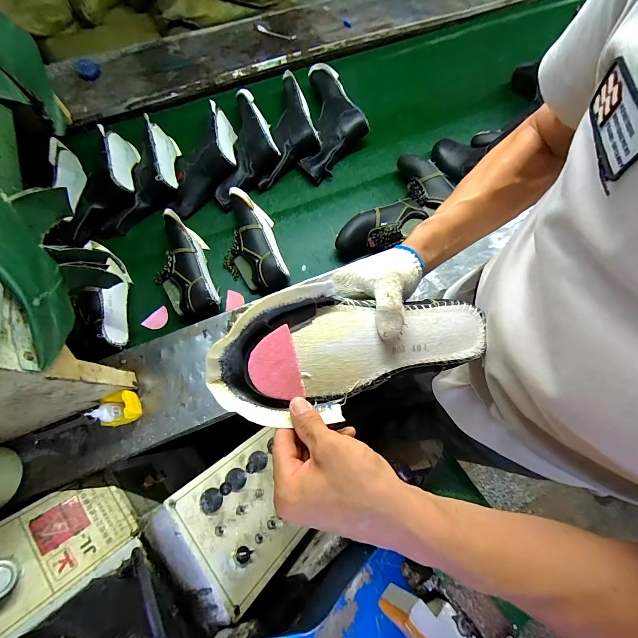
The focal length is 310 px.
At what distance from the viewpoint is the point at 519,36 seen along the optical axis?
1192 mm

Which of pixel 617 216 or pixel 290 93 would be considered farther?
pixel 290 93

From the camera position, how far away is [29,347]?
0.450 meters

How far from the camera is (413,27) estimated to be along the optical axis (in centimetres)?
111.0

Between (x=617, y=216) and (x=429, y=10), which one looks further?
(x=429, y=10)

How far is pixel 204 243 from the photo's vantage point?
88.1cm

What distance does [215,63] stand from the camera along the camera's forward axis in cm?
101.3

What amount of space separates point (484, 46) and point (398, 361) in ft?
4.906

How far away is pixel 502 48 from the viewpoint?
3.921ft

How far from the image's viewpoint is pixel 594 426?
0.703 ft

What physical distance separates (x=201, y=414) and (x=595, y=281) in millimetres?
706

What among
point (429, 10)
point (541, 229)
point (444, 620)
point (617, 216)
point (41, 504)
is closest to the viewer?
point (617, 216)

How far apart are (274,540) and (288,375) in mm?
479

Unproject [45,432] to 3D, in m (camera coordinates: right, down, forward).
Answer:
(-0.595, 0.246, 0.674)

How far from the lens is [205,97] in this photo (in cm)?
100.7

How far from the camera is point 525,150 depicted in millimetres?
356

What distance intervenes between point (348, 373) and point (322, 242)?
643mm

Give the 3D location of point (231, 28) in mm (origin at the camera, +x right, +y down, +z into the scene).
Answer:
(-288, -961, 1027)

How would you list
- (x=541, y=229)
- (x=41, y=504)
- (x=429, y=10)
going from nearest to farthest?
(x=541, y=229) < (x=41, y=504) < (x=429, y=10)

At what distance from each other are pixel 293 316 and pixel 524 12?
166.2cm

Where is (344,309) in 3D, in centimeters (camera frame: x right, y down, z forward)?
(2.6, -1.0, 30.6)

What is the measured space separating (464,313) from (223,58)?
1183 millimetres

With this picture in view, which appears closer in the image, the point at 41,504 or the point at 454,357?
the point at 454,357
